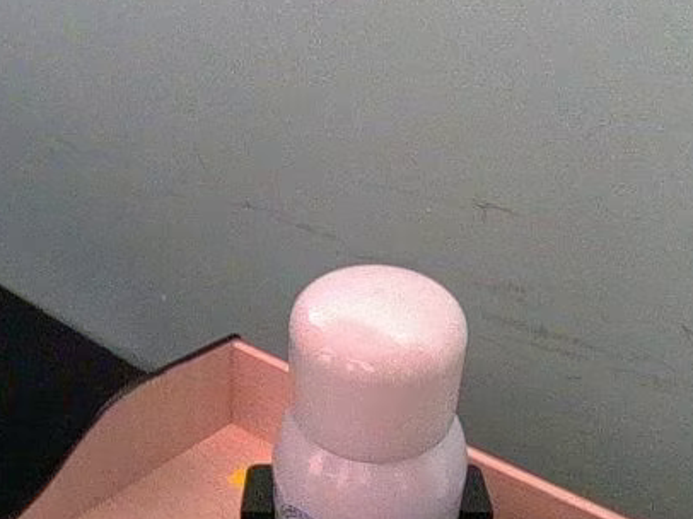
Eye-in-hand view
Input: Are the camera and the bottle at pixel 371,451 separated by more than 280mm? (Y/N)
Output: N
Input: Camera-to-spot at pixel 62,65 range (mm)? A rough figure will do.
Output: 554mm
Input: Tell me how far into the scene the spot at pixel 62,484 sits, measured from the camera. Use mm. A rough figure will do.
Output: 301mm
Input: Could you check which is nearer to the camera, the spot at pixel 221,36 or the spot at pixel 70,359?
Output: the spot at pixel 221,36
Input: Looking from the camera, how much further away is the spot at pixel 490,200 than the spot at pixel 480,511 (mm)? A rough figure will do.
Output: 205mm
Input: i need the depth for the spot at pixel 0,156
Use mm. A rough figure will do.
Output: 663mm
